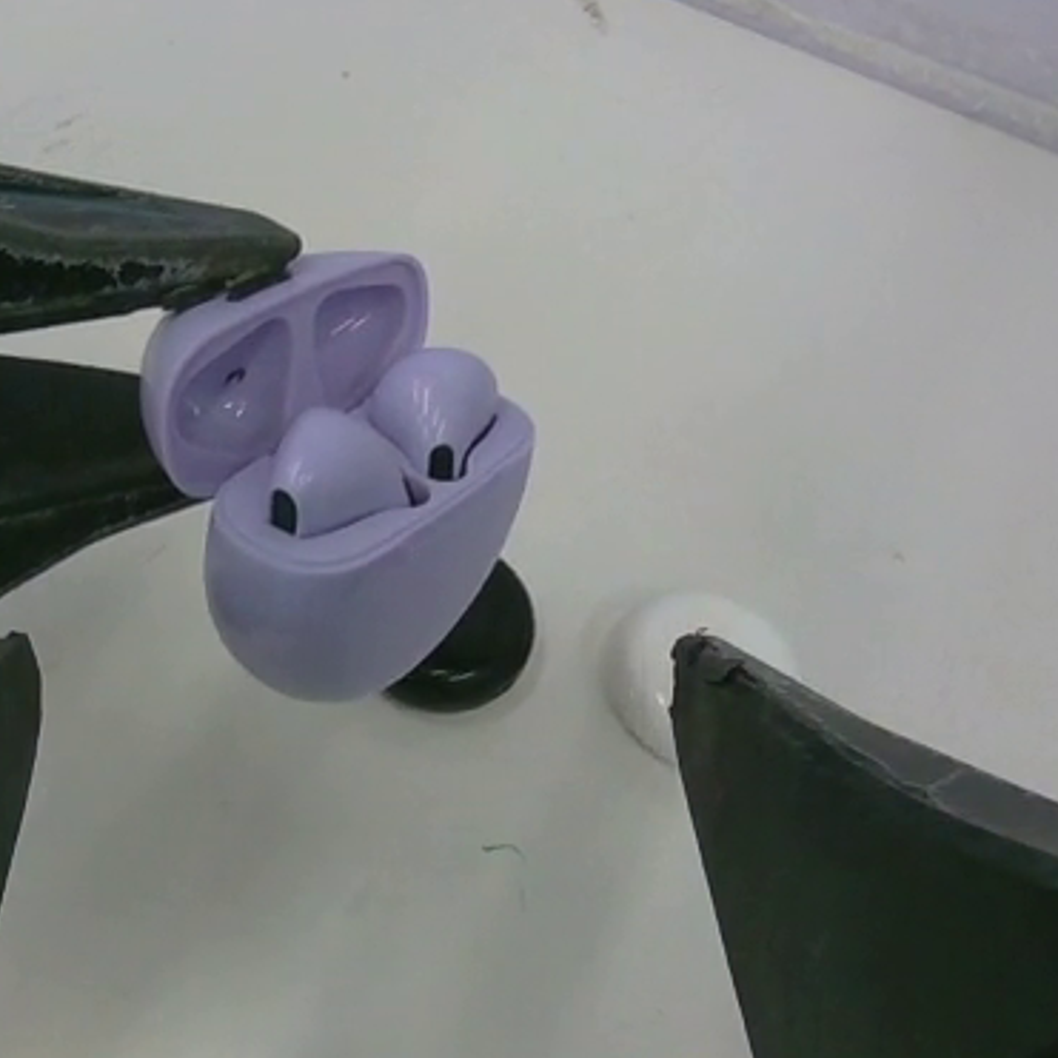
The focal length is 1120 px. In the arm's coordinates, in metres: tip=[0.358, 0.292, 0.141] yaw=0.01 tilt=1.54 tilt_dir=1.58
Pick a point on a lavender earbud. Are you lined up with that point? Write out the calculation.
Lavender earbud: at (434, 400)
Where the gripper would land, going straight down: (354, 657)
Gap right in the picture ≈ 0.006 m
Gap up in the picture ≈ 0.015 m
Picture right, in the arm's axes = (cos(yaw), sin(yaw)) = (cos(0.01), sin(0.01)) = (1.000, 0.010)
Picture up, in the arm's axes = (-sin(yaw), cos(yaw)) = (-0.010, 1.000)
Move = gap right × picture right + gap up × picture up = 0.006 × (1.000, 0.010) + 0.015 × (-0.010, 1.000) = (0.006, 0.015) m
Target = tip + move = (0.358, 0.292) + (0.006, 0.015) = (0.364, 0.307) m
Length of the move = √(0.006² + 0.015²) = 0.016 m
Lined up (within 0.02 m)? 0.016 < 0.02, so yes
